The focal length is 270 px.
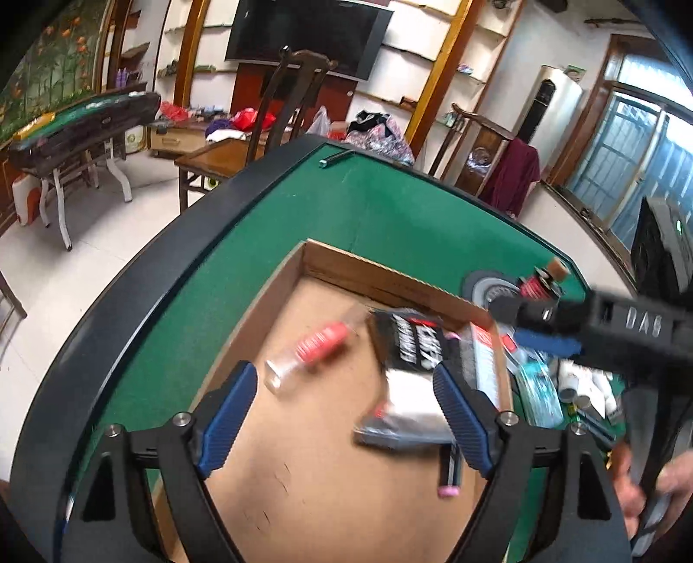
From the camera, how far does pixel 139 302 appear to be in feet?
0.559

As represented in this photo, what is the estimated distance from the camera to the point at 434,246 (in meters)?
0.367

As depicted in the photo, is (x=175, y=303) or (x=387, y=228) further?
(x=387, y=228)

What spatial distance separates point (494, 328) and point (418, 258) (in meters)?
0.141

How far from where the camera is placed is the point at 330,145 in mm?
560

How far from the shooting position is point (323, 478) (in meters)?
0.134

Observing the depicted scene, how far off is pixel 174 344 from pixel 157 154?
2695 millimetres

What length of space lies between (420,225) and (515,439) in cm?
38.1

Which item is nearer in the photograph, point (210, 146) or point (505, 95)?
point (210, 146)

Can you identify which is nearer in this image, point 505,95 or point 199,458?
point 199,458

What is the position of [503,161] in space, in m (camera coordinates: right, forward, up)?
(0.761, 1.013, 0.630)

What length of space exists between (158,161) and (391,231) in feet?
8.072

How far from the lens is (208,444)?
6.2 centimetres

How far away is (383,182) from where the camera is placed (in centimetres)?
48.2

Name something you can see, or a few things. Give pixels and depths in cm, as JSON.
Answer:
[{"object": "shallow cardboard box", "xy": [303, 277], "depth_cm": 24.4}, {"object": "green felt table", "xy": [390, 208], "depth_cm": 40.9}, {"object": "red label", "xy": [312, 347], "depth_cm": 17.6}]

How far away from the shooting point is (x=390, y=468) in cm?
14.8

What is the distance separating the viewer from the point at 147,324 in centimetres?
16.4

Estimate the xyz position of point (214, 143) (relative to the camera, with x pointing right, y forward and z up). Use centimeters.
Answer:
(-67.1, 109.2, 75.8)
